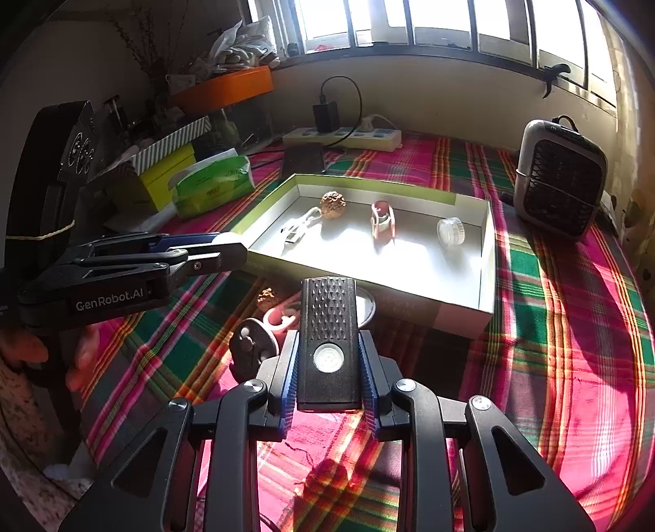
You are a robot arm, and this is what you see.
By my estimate, the round button at x=328, y=358 is 10.3 cm from the camera.
The z-distance from the camera to the pink carabiner at x=283, y=317 is 18.7 cm.
The range from the camera to the point at x=382, y=79 is 43.2 cm.
Of the point at x=449, y=185 and the point at x=205, y=366, the lower depth value goes to the point at x=205, y=366.
